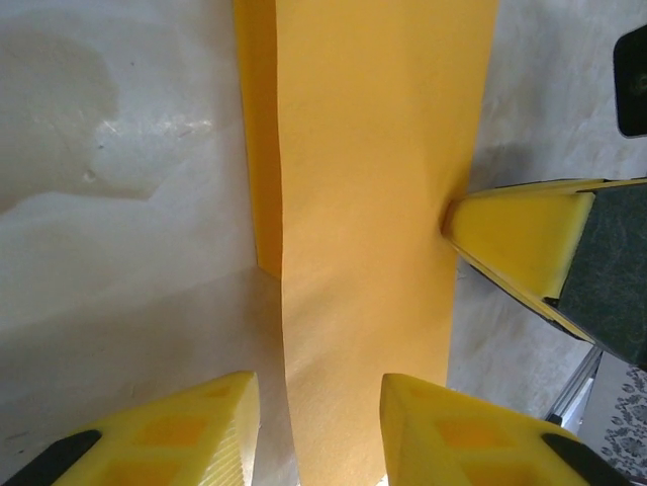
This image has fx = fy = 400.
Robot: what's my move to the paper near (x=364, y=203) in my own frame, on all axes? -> 0.5in right, 1.3in up and 1.5in forward in the hand's frame.
